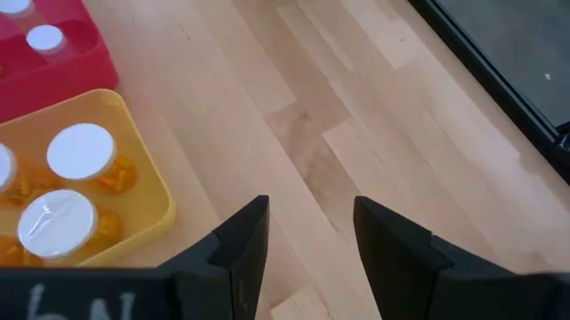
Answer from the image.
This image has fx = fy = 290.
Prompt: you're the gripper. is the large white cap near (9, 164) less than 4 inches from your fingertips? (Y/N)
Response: N

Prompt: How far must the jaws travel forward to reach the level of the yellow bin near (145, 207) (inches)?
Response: 5.5 inches

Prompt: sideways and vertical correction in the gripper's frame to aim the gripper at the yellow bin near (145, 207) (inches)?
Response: Left 5.5 inches, down 3.2 inches

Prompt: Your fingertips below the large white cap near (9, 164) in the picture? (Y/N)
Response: Y

